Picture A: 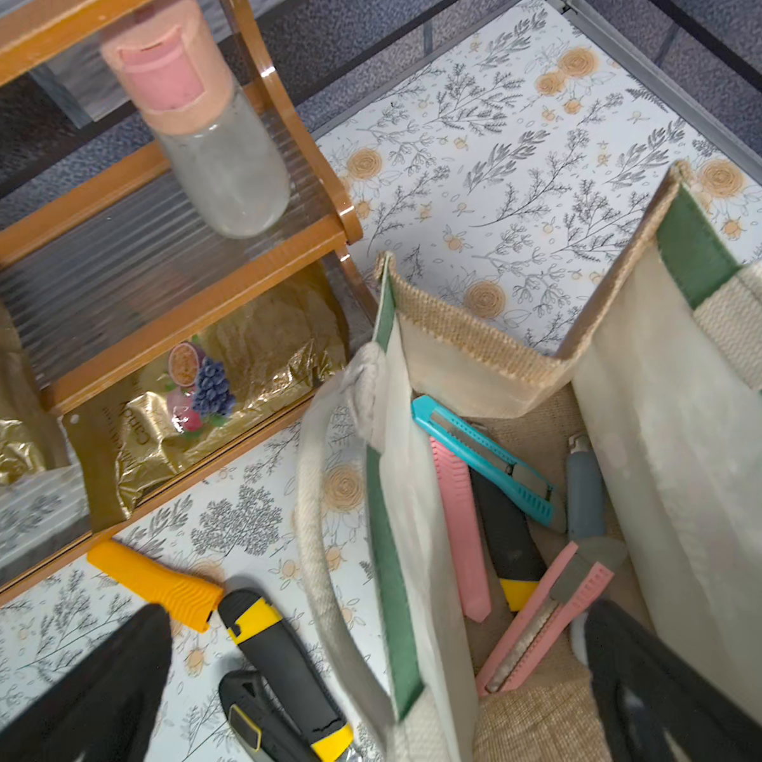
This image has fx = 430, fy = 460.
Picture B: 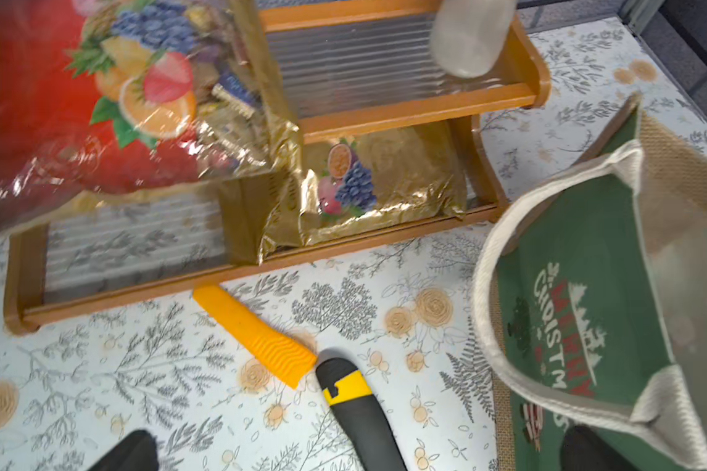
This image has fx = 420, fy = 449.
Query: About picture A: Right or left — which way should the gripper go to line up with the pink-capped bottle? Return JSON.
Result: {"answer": "left"}
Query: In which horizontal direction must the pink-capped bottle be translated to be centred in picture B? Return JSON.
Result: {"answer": "left"}
